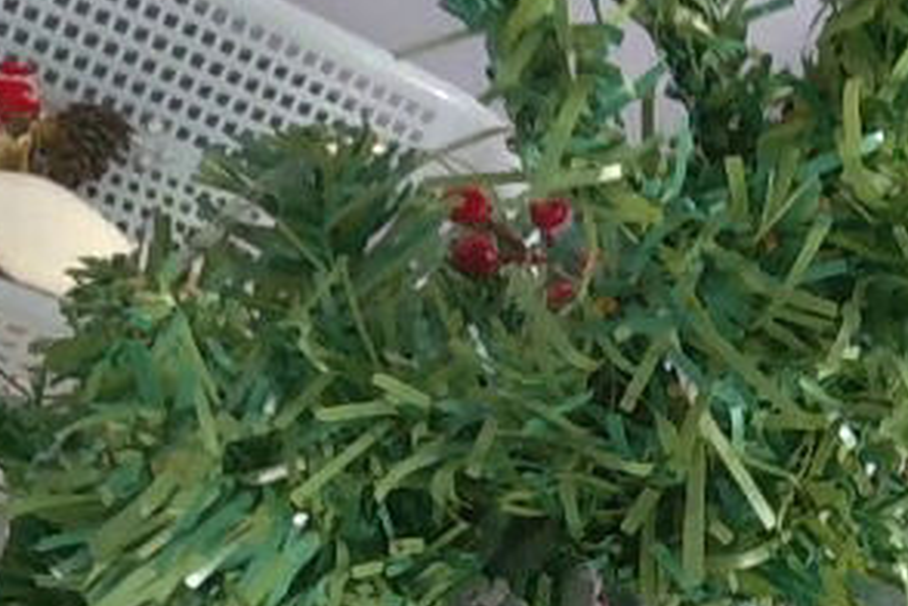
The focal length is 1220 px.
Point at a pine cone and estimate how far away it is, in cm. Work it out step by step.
Position in the image: (84, 143)
Opposite edges: (43, 173), (114, 113)
Apparent size = √((114 - 43)² + (173 - 113)²) = 93 px
True size ≈ 4.5 cm
Depth = focal length · true size / apparent size = 1220 · 4.5 / 93 = 59.0 cm
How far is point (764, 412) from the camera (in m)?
0.161
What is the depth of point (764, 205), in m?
0.144
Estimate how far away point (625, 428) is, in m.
0.156
